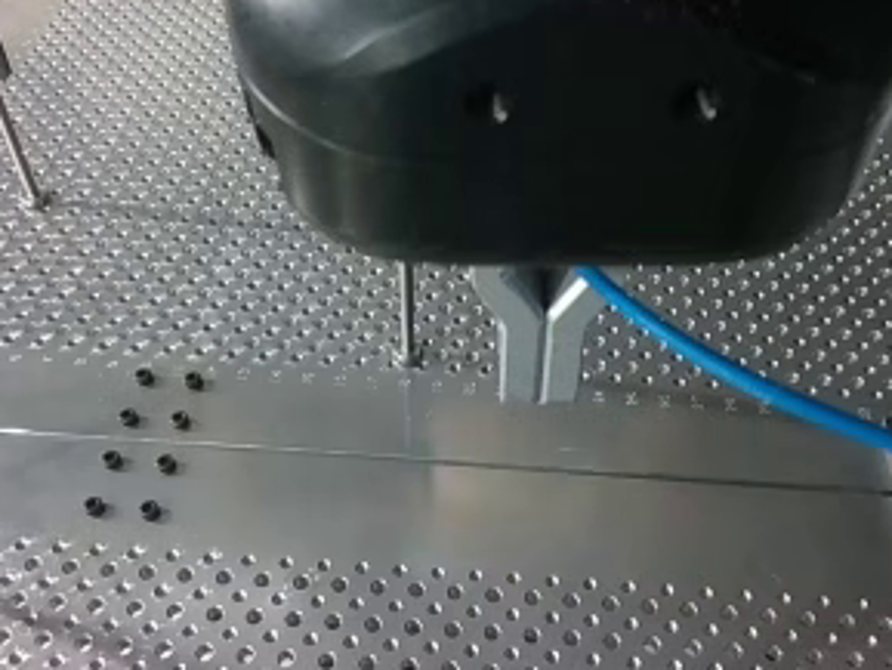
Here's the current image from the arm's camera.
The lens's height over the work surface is 45.5 cm.
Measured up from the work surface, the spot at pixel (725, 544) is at 0.0 cm.
